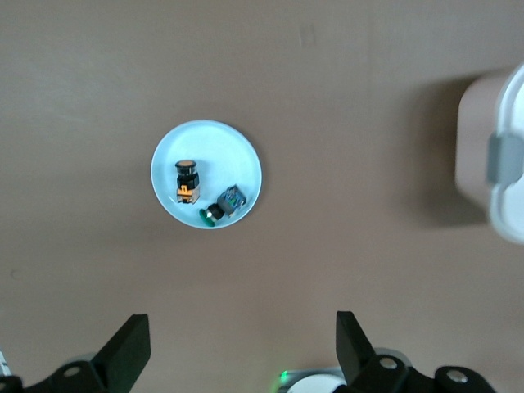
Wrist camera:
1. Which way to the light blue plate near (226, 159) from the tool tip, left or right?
Left
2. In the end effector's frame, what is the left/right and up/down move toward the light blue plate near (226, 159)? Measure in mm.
55 mm left and 98 mm up
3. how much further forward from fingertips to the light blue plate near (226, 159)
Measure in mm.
Approx. 379 mm
